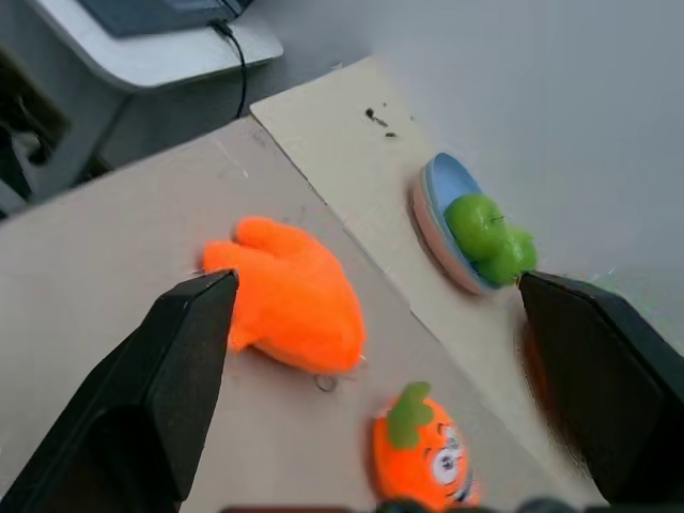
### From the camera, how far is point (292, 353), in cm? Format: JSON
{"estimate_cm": 23.4}

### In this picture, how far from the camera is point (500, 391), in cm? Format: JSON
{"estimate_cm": 47.7}

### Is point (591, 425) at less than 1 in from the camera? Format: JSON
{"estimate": false}

